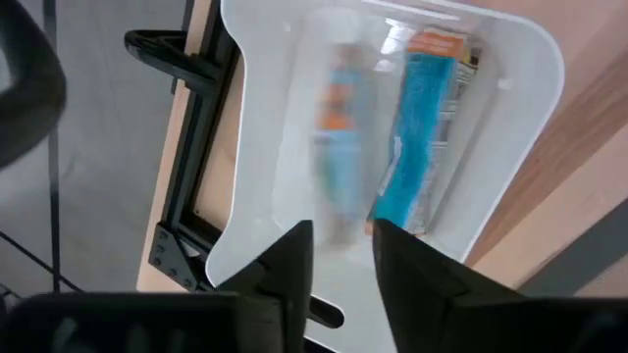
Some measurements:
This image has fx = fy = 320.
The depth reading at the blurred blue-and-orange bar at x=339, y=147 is 0.221 metres.
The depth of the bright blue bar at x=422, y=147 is 0.190 metres.
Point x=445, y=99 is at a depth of 0.182 metres.
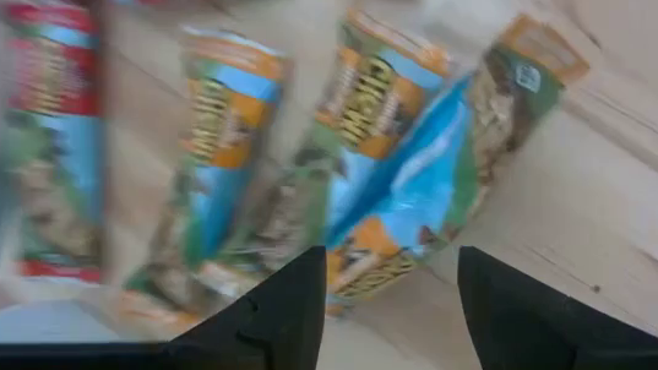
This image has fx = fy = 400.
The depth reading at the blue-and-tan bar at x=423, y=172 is 0.141 metres.
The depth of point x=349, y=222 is 0.151 metres.
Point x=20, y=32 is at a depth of 0.186 metres.
